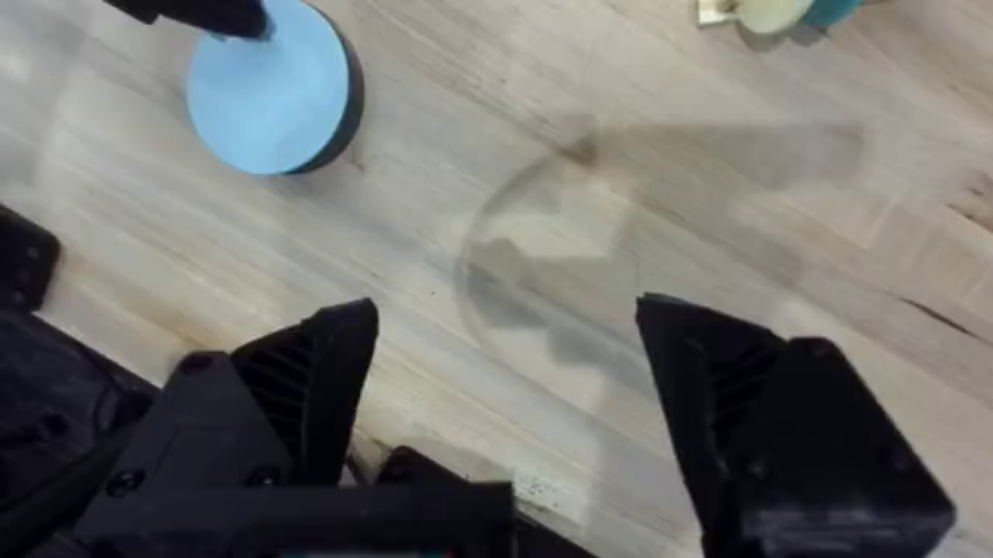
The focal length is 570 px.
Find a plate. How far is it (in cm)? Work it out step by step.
Position in the image: (273, 95)
Opposite edges: (199, 137), (351, 49)
Span in the image = √((351 − 199)² + (137 − 49)²) = 176 px
Real span ≈ 11.9 cm
Depth = focal length × real span ÷ span in the image = 570 × 11.9 ÷ 176 = 38.5 cm
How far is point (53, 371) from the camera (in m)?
1.57
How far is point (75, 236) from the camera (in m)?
0.43
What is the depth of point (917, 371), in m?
0.37
